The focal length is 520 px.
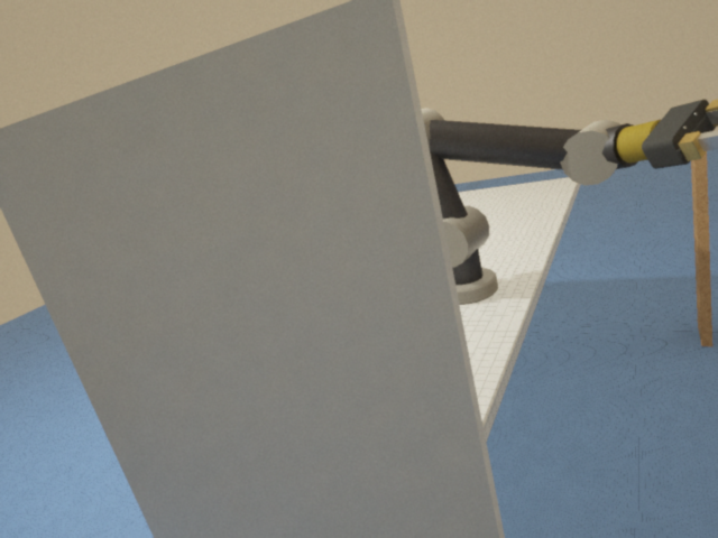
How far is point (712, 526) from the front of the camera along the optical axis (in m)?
1.237

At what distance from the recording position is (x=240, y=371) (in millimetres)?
818

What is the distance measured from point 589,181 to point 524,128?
157mm

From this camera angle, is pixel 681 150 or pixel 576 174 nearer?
pixel 681 150

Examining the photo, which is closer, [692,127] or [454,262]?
[692,127]

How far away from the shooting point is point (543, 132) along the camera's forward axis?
3.214 ft

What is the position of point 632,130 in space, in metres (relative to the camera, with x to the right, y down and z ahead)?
(0.467, -0.237, 0.888)

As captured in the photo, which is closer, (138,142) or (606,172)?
(138,142)

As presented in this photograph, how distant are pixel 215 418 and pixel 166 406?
0.118 metres

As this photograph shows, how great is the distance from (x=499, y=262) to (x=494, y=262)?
0.015m

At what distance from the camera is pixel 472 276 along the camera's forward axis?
1.094 meters

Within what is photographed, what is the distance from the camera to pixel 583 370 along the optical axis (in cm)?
194.3

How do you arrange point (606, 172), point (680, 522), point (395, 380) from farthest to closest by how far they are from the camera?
point (680, 522) → point (606, 172) → point (395, 380)

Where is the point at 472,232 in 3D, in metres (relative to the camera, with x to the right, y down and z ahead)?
(0.232, -0.074, 1.056)

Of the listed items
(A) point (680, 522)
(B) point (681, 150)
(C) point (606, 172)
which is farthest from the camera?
(A) point (680, 522)

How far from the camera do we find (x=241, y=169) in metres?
0.663

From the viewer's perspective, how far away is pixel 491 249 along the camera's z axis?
1373 millimetres

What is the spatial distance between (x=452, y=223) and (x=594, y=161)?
0.914 ft

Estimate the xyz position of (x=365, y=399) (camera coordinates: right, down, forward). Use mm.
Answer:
(9, 182, 722)

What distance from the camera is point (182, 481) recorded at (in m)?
1.026

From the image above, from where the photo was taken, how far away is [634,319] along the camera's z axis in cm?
219.4

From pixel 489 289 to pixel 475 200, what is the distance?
2.994 ft

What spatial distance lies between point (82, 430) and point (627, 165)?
99.16 inches
